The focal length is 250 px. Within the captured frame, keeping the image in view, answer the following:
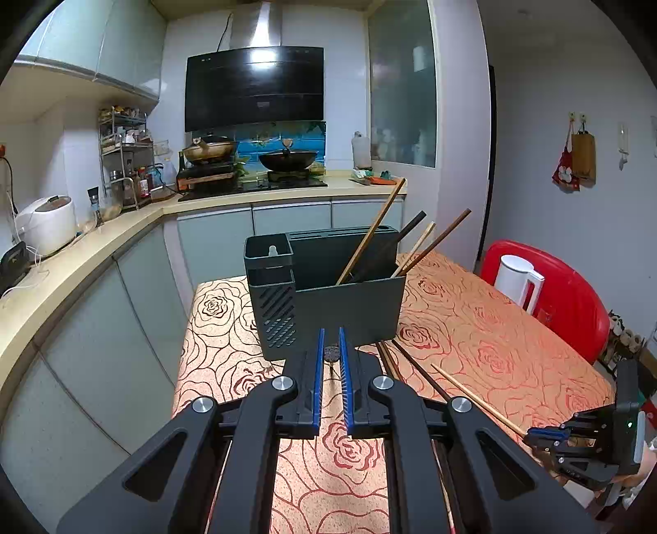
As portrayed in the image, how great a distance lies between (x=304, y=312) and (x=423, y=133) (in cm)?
104.6

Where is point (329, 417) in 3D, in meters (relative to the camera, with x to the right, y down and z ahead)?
(0.001, 0.170, 0.264)

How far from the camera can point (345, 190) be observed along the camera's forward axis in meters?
1.137

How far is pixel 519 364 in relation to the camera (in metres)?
0.302

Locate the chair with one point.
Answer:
(575, 295)

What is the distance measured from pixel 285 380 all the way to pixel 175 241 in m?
1.209

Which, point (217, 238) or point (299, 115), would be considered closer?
point (217, 238)

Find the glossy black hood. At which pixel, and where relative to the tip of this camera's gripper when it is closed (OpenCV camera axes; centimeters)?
[253,89], offset (-43.4, -111.0, 102.5)

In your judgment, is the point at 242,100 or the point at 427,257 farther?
the point at 242,100

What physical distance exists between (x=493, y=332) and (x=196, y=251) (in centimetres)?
118.7

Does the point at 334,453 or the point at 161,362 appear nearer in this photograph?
the point at 334,453

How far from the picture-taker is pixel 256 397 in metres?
0.069

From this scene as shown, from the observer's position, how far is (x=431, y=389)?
0.291 metres

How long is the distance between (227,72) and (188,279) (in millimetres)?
1219

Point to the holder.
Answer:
(325, 287)

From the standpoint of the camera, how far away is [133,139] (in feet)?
3.059

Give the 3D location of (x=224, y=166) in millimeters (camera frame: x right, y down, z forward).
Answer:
(-502, -516, 1085)

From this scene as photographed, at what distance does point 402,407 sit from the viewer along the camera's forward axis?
0.212ft

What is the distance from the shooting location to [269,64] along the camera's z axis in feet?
3.592

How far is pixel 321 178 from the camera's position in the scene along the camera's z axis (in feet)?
4.819
